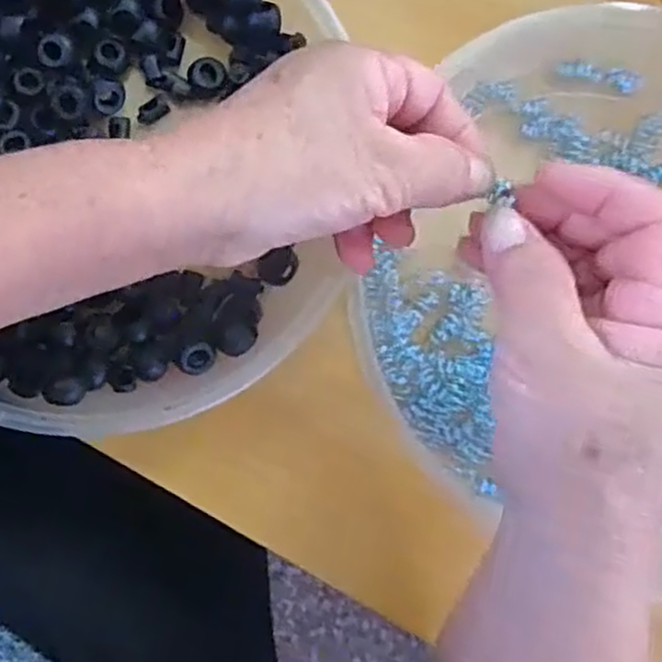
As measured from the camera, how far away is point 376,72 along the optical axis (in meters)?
0.230

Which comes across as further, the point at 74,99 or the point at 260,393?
the point at 260,393

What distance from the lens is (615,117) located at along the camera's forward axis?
371mm

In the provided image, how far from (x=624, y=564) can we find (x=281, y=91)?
172mm

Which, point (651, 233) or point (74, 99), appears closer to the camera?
point (651, 233)

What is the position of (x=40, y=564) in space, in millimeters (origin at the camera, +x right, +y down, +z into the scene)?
(-185, 145, 447)

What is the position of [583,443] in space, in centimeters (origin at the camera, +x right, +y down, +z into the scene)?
(6.6, 2.9, 23.7)

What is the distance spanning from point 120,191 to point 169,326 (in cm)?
11.5

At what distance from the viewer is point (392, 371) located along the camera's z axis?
13.11 inches

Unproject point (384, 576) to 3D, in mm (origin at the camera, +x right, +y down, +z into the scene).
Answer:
(17, 104, 349)

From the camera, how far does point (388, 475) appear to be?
1.170 ft

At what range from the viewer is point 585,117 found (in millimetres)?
368

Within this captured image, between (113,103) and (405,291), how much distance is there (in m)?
0.153

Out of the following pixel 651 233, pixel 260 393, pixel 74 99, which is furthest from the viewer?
pixel 260 393

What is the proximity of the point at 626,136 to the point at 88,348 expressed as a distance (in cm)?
26.5

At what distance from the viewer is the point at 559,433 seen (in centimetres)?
23.7

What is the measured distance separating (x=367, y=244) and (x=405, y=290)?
7.1cm

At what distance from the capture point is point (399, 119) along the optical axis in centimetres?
24.9

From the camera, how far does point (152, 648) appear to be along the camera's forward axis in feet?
1.491

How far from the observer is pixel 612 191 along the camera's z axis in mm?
245

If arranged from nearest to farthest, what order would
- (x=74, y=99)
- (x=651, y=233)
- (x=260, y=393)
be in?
(x=651, y=233) → (x=74, y=99) → (x=260, y=393)

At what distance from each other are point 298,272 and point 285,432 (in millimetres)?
80
